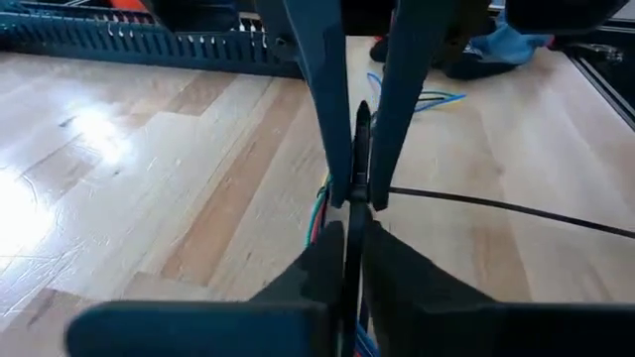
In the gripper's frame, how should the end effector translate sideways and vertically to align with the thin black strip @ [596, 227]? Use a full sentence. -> The sideways and vertical offset from the gripper's axis to the thin black strip @ [596, 227] is 17.8 cm to the right and 4.8 cm down.
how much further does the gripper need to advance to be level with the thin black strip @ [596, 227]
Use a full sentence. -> To be level with the thin black strip @ [596, 227], the gripper must still advance 9.7 cm.
